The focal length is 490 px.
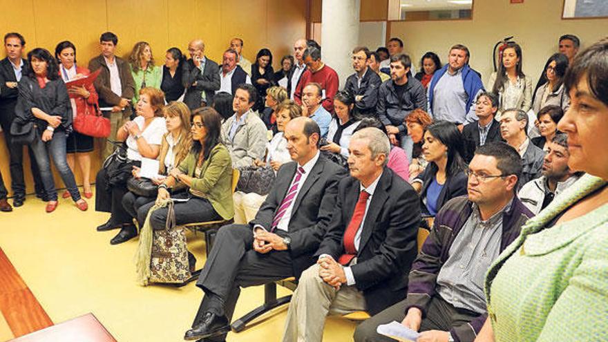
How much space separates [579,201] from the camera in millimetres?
864

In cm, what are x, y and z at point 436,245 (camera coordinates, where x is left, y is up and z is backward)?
(-64, -36, -237)

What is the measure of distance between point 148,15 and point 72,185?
261 cm

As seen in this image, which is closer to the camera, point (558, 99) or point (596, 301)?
point (596, 301)

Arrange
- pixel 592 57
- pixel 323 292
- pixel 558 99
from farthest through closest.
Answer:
1. pixel 558 99
2. pixel 323 292
3. pixel 592 57

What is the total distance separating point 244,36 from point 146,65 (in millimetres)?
1945

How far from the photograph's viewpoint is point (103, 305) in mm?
3455

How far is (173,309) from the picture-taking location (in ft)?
11.2

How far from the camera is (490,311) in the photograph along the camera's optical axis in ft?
3.04

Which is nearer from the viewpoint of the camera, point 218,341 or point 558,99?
point 218,341

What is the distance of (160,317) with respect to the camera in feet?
10.8

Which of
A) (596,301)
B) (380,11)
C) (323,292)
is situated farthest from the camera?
(380,11)

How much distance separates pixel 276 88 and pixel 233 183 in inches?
69.1

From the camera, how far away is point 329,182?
3.10 m

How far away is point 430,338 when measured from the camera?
206 centimetres

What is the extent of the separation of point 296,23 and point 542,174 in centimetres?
600

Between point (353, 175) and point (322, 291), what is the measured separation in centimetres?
66

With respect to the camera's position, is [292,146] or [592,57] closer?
[592,57]

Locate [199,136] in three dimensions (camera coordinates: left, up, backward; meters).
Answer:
(0.84, 0.28, -3.92)

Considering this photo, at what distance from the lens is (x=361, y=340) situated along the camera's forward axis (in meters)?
2.31

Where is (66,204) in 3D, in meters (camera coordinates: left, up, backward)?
(2.72, -0.39, -5.61)

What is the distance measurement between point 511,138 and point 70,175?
458 cm

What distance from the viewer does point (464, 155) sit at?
3.28 metres
